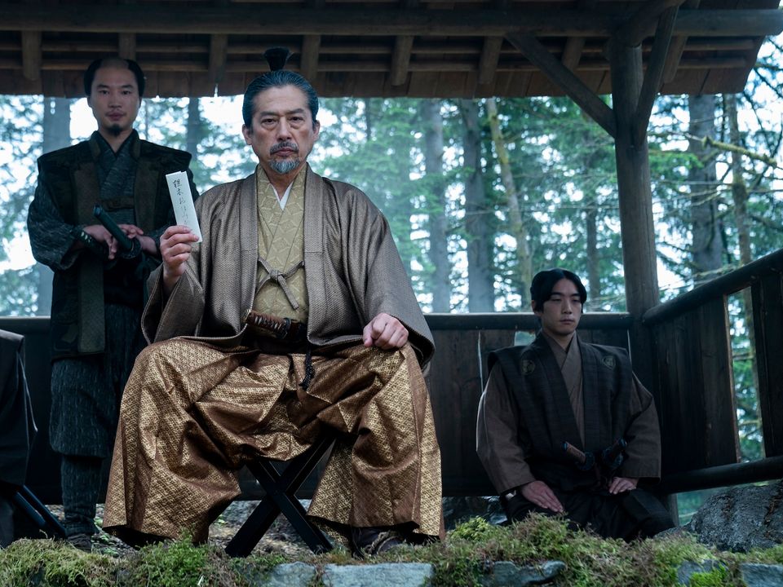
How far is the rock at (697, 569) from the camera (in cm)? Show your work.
Edge pixels: (678, 582), (719, 560)
Actual size ≈ 14.2 cm
Size in the image = √((719 - 678)² + (582 - 560)²) = 47 px
Focal length ≈ 1060 px
Depth = focal length × actual size / size in the image = 1060 × 14.2 / 47 = 320.3 cm
